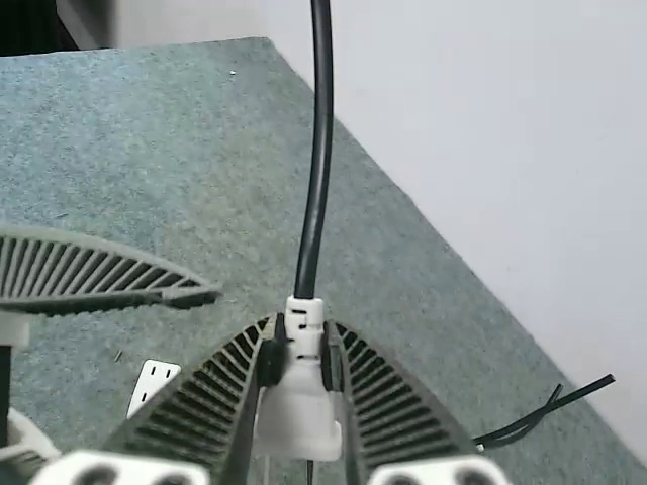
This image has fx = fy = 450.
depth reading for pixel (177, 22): 96.0 cm
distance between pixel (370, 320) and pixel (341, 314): 3.3 cm
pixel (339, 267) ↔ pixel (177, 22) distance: 74.3 cm
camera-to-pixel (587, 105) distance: 41.8 cm
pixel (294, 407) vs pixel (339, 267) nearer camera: Pixel (294, 407)
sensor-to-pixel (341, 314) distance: 47.5 cm
